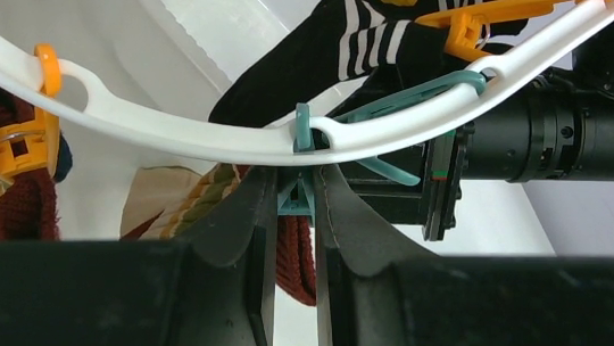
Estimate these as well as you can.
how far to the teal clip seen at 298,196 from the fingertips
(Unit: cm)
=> 1.4 centimetres.
